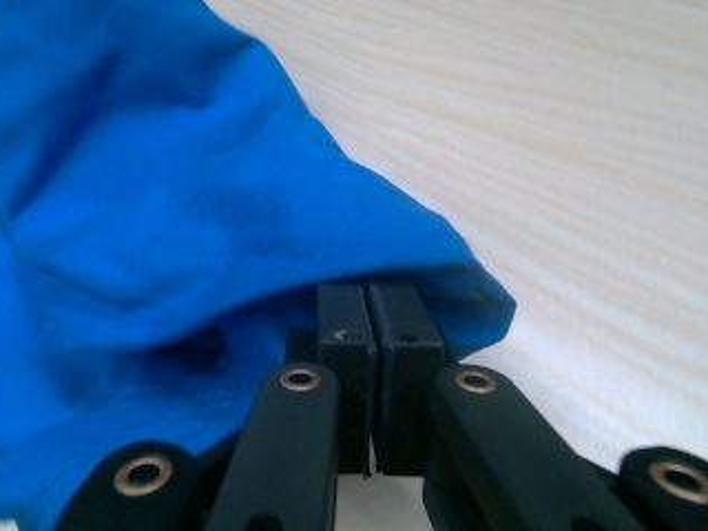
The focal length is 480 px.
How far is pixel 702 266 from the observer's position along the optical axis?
0.587 ft

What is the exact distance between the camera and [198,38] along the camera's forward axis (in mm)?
196

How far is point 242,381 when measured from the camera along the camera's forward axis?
0.522 ft

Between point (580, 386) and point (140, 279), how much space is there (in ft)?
0.485

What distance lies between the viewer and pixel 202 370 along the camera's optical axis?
0.159 meters

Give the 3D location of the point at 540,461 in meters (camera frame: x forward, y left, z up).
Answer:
(0.056, -0.021, -0.022)

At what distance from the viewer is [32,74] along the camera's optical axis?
0.184m

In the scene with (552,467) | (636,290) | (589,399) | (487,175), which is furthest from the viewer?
(487,175)

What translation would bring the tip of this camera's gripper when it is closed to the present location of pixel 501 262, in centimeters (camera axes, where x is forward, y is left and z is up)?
(6.9, -5.5, 0.8)

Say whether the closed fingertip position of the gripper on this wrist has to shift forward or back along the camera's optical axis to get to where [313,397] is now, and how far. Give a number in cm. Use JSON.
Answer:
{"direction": "back", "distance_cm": 4.6}

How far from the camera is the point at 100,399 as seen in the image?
153 mm

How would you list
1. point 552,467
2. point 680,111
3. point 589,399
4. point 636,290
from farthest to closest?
point 680,111 → point 636,290 → point 589,399 → point 552,467

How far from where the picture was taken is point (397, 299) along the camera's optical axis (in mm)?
92

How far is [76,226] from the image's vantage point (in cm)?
18.5

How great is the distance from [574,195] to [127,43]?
0.193m

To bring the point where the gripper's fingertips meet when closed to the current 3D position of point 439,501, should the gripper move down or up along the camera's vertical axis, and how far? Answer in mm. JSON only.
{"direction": "down", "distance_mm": 28}

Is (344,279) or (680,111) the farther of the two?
(680,111)

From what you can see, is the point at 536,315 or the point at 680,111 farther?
the point at 680,111

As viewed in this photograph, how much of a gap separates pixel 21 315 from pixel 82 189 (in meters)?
0.058

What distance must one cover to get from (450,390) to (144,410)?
0.115 m

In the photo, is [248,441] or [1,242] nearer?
[248,441]

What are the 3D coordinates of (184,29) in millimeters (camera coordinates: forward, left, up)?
(194, 71, 98)

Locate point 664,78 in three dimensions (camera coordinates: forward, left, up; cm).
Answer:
(24.6, -15.0, 9.1)

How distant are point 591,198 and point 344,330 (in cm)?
15.8

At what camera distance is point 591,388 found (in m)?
0.153

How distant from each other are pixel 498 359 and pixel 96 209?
0.167 meters

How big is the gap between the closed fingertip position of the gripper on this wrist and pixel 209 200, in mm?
84
